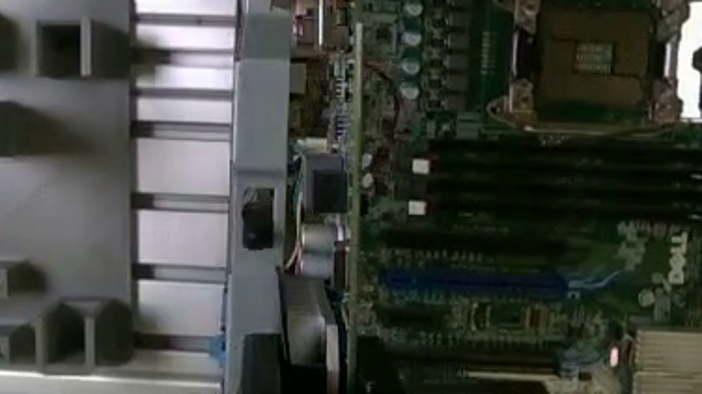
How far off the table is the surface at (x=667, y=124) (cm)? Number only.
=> 2.4
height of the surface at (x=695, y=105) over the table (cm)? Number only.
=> 3.3
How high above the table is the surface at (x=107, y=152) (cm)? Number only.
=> 0.0
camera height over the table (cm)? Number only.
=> 39.8
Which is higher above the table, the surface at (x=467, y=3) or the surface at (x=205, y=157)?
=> surface at (x=467, y=3)
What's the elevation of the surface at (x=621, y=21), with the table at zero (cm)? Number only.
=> 2.2
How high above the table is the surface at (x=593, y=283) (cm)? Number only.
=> 2.5
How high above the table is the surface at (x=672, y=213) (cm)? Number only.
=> 2.2
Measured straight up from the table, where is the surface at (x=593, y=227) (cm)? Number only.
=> 1.9
